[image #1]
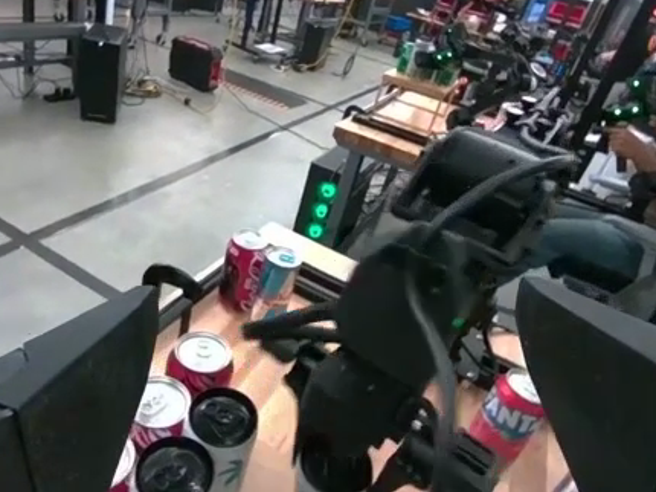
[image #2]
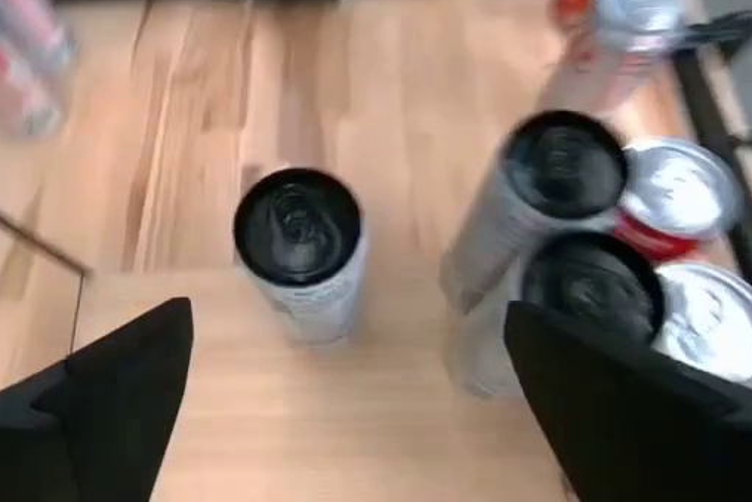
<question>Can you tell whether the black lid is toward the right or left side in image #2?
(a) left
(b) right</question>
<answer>b</answer>
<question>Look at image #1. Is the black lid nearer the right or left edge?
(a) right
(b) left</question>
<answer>b</answer>
